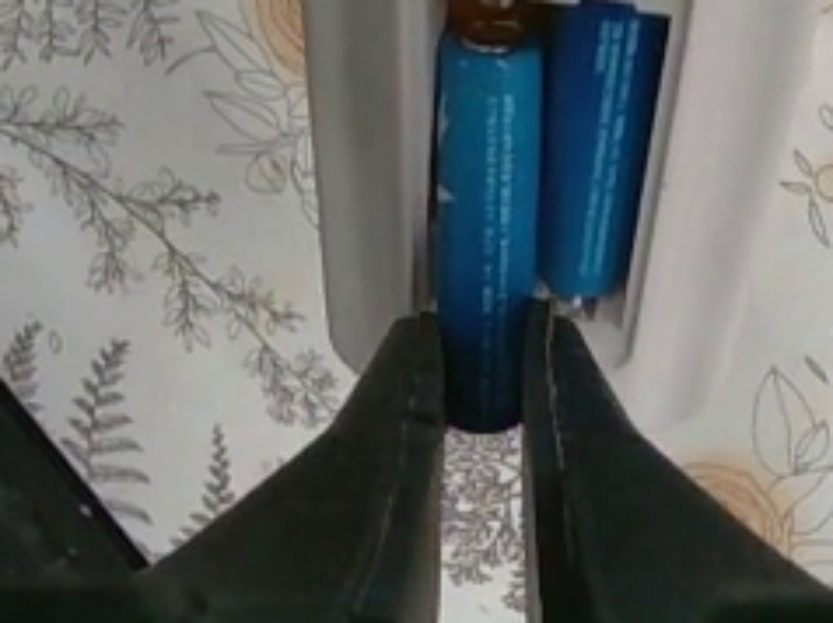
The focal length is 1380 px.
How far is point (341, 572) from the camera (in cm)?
8.0
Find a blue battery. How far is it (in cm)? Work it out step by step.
Pixel: (488, 75)
Edges: (432, 228), (536, 232)
Apparent span = √((536 − 432)² + (232 − 228)²) = 104 px
Actual span ≈ 1.0 cm
Depth = focal length × actual span / apparent span = 1380 × 1.0 / 104 = 13.3 cm
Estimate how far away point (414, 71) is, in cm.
12.7
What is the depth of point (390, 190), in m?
0.138
